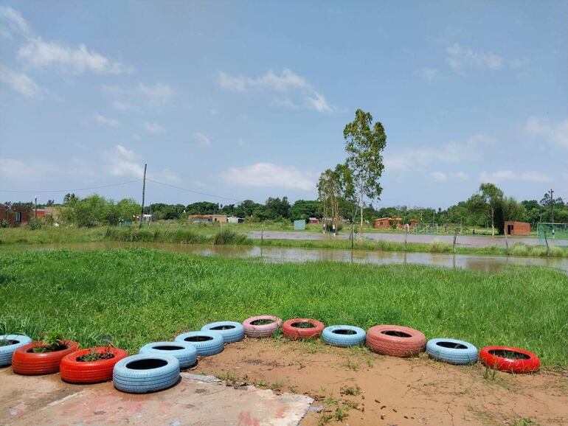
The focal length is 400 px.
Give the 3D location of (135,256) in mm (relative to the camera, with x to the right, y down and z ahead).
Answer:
(-6340, 1841, 16984)

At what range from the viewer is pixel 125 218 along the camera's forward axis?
206ft

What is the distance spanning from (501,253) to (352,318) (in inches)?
885

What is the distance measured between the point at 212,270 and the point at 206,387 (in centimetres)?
876

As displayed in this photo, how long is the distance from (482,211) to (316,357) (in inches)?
2645

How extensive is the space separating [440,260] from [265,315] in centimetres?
1695

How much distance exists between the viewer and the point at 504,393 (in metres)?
4.36

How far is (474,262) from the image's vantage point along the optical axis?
20.5 metres

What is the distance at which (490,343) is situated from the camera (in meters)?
6.11

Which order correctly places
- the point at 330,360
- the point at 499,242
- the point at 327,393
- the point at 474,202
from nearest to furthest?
1. the point at 327,393
2. the point at 330,360
3. the point at 499,242
4. the point at 474,202

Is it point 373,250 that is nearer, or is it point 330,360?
point 330,360

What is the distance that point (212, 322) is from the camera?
7.29 meters

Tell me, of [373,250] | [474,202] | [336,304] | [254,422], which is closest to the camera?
[254,422]

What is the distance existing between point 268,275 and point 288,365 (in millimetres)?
6896

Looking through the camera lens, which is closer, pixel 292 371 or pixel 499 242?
pixel 292 371

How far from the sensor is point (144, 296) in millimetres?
8883

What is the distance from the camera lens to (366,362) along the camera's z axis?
5.30 m

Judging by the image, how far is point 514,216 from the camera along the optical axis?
62.6 metres

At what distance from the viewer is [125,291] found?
30.4 ft

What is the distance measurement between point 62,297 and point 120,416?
5802 millimetres

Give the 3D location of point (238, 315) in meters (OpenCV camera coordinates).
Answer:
(-0.89, 2.02, 7.80)

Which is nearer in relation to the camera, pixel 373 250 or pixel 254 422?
pixel 254 422

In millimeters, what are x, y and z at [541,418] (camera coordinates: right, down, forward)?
(2452, 1954, 3787)
